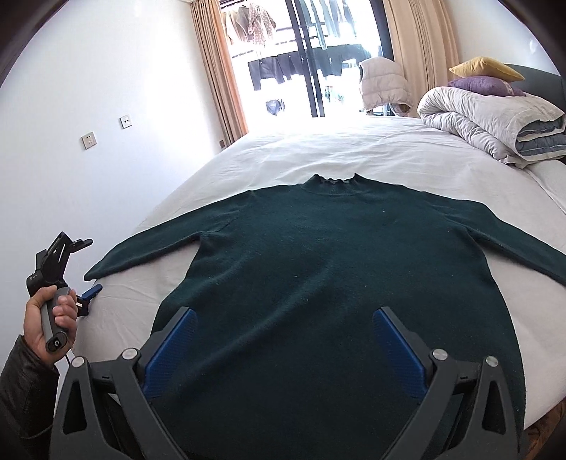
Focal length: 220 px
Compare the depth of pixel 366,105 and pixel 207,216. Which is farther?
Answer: Pixel 366,105 is further away.
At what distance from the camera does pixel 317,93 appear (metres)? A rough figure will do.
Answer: 2.02 m or so.
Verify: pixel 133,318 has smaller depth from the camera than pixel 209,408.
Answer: No
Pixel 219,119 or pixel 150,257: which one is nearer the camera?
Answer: Pretty sure it's pixel 150,257.
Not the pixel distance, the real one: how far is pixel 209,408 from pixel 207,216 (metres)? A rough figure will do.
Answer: Close to 0.37 m.
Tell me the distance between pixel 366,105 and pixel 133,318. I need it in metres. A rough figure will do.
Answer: About 2.31 m, straight-line.
